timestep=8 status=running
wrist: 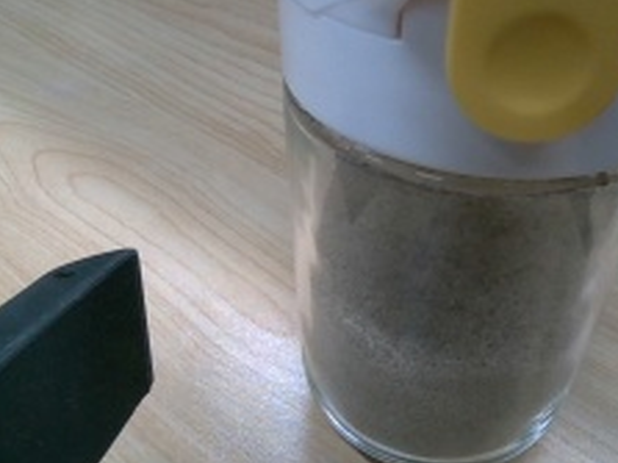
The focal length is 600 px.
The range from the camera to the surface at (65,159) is 8.8 in.
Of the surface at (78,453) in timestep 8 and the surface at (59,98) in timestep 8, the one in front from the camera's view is the surface at (78,453) in timestep 8.
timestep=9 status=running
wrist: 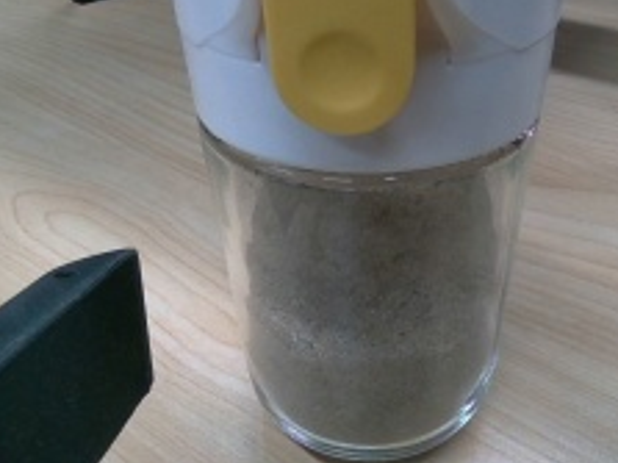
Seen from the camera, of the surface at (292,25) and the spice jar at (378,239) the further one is the spice jar at (378,239).
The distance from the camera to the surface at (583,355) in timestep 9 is 6.3 in.
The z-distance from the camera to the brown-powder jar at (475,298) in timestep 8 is 3.5 in.
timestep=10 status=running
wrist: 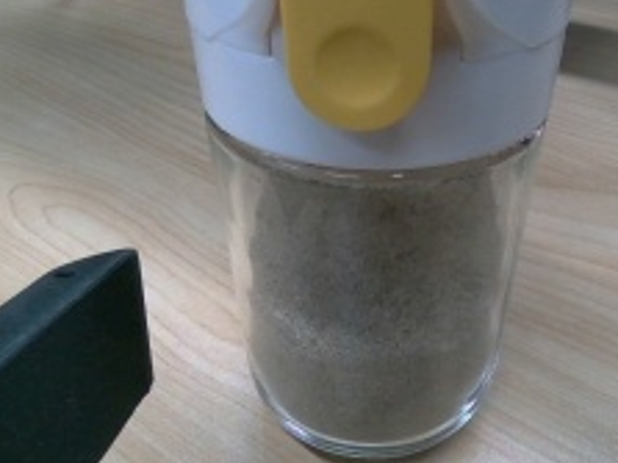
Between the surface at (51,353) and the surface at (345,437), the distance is 3.0 in.
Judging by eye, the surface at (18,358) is 2.7 in from the camera.
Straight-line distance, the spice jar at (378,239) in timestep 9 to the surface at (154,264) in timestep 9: 4.9 in.
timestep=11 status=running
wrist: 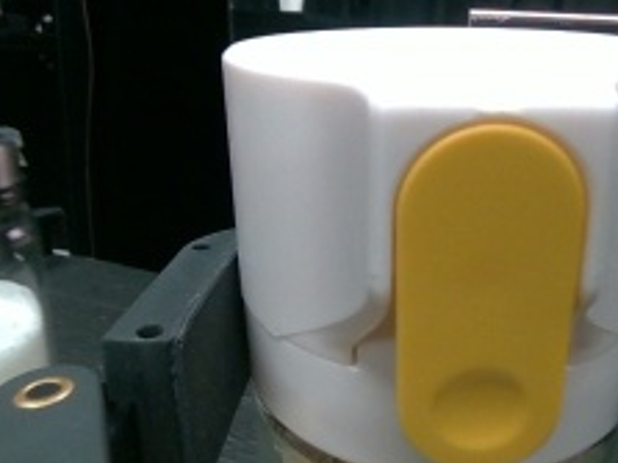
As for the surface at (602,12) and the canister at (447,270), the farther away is the surface at (602,12).
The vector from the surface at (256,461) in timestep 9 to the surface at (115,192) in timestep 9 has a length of 5.3 in.
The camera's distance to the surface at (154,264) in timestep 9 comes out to 8.1 in.
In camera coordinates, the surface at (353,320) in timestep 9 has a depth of 4.3 in.
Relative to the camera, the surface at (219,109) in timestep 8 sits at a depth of 9.7 in.
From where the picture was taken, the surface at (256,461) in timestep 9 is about 5.7 in away.
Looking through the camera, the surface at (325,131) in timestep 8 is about 3.2 in away.
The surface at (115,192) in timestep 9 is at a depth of 9.5 in.
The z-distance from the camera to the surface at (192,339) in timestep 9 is 7.0 in.
